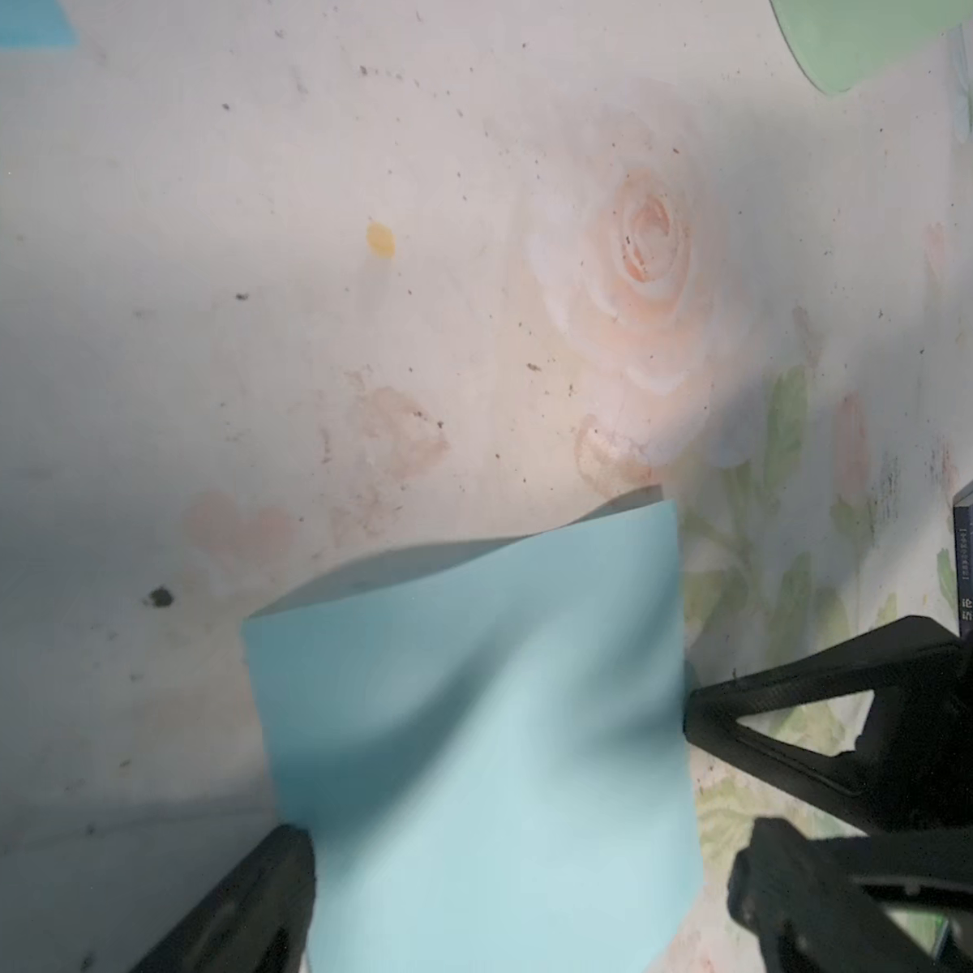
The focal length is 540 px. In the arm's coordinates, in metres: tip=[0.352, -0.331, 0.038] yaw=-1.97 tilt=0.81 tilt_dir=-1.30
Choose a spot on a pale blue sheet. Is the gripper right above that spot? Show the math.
Pale blue sheet: at (469, 700)
Spot straight below the gripper: (451, 775)
Gap right in the picture: about 0.004 m
Gap up in the picture: about 0.014 m
Picture right, in the arm's axes = (cos(yaw), sin(yaw)) = (cos(-1.97), sin(-1.97)) = (-0.389, -0.921)
Picture up, in the arm's axes = (-sin(yaw), cos(yaw)) = (0.921, -0.389)
Move = gap right * picture right + gap up * picture up = 0.004 * (-0.389, -0.921) + 0.014 * (0.921, -0.389) = (0.011, -0.009) m
Goal = tip + move = (0.352, -0.331) + (0.011, -0.009) = (0.363, -0.340) m
Length of the move = sqrt(0.011^2 + (-0.009)^2) = 0.014 m
Lined up (within 0.02 m)? 0.014 < 0.02, so yes
